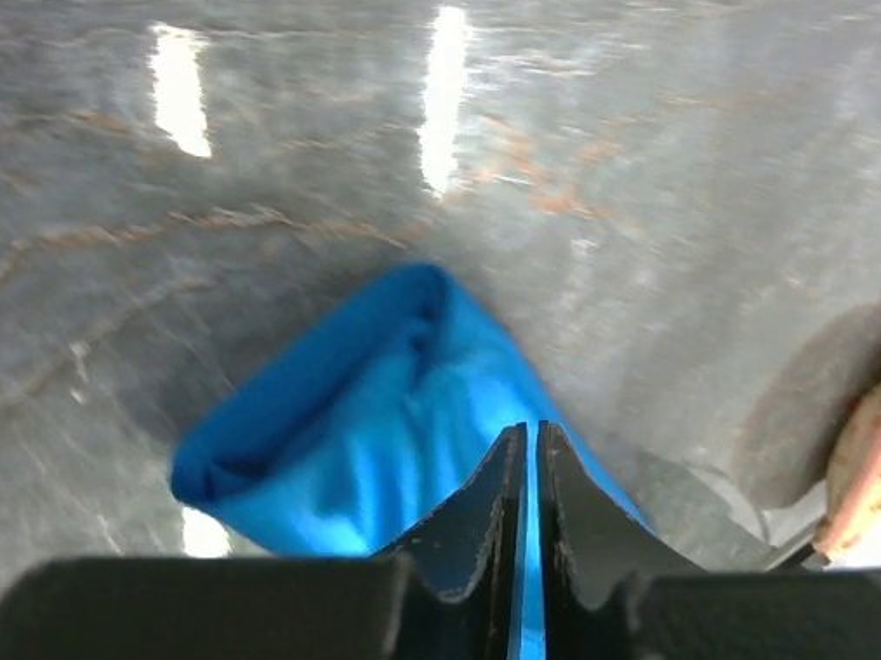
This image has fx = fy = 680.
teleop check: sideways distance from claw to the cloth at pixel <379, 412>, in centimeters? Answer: 3.2 centimeters left.
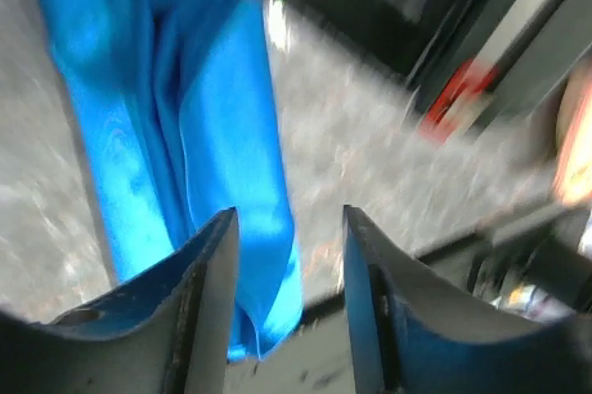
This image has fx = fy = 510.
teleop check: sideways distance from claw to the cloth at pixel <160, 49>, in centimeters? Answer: 4.9 centimeters left.
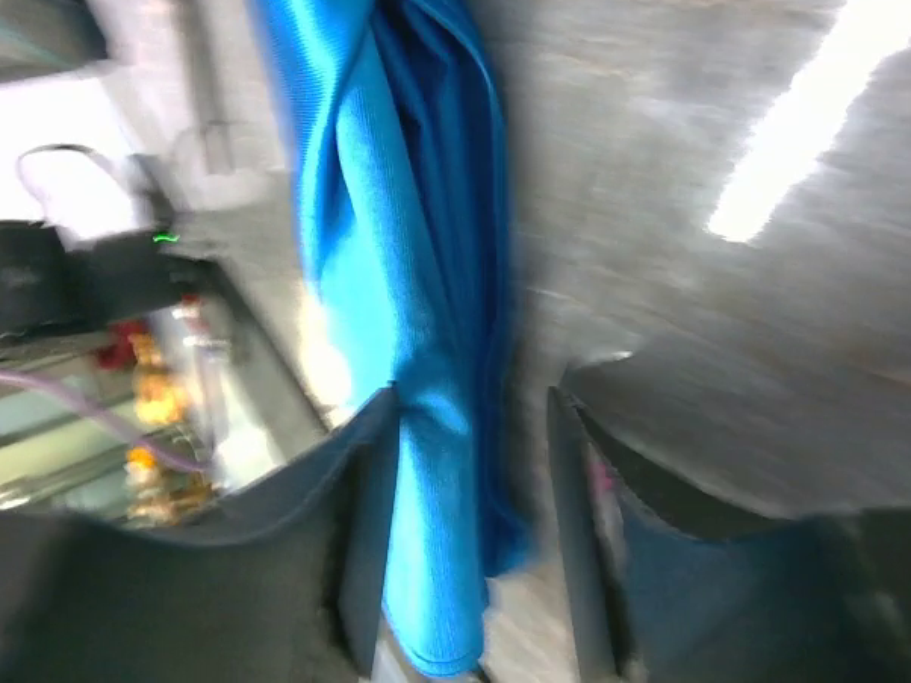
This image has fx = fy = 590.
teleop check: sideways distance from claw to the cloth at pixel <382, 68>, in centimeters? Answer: 1.9 centimeters left.
